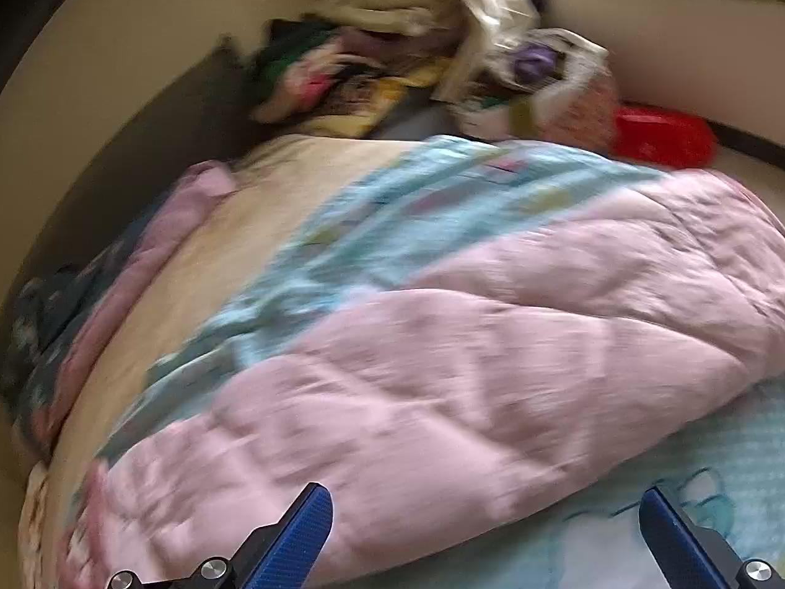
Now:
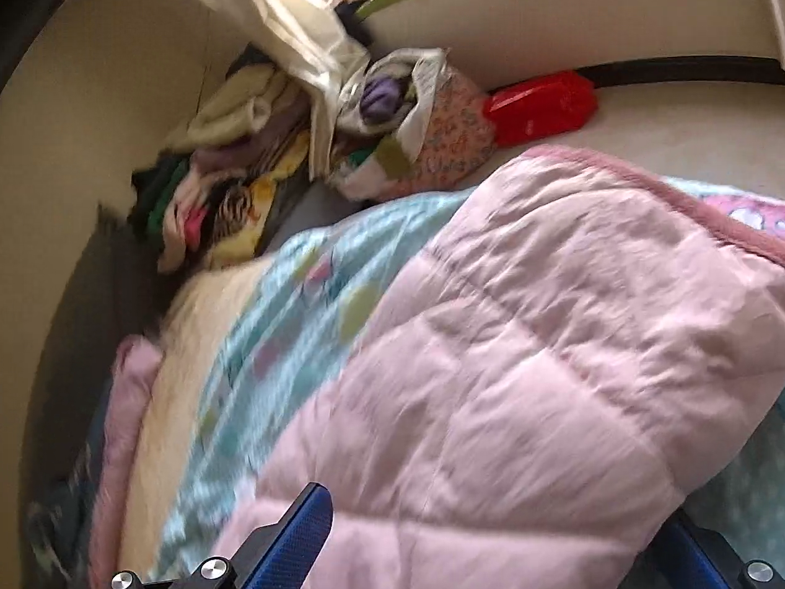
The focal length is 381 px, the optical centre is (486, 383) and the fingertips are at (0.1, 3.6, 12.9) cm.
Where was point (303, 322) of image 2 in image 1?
[473, 193]
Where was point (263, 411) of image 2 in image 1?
[412, 239]
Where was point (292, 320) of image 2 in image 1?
[467, 186]
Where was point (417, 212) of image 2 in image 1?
[602, 162]
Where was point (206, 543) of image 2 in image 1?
[278, 333]
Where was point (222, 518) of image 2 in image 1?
[316, 313]
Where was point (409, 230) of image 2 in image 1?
[604, 171]
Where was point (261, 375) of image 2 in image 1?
[417, 213]
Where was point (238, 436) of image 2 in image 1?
[367, 253]
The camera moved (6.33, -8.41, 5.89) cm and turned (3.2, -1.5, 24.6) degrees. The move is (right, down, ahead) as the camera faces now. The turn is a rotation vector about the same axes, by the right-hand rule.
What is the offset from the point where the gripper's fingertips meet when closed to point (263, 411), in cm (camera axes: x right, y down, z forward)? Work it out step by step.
Match in image 1: (412, 239)
Lens distortion: too large to triangulate
Depth by eye ≈ 22.5 cm
Right of the camera ≈ -15.0 cm
Down from the camera ≈ 1.9 cm
From the fingertips = (right, down, depth) − fingertips = (-15.0, 1.9, 22.5) − (0.1, 3.6, 12.9) = (-15.1, -1.7, 9.6) cm
If I closed now, would that point be between the fingertips? no
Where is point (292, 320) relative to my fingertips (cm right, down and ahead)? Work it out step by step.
Match in image 1: (467, 186)
Lens distortion: too large to triangulate
Depth by eye ≈ 23.2 cm
Right of the camera ≈ -13.2 cm
Down from the camera ≈ -4.3 cm
From the fingertips = (right, down, depth) − fingertips = (-13.2, -4.3, 23.2) − (0.1, 3.6, 12.9) = (-13.3, -7.9, 10.3) cm
If I closed now, would that point be between the fingertips? no
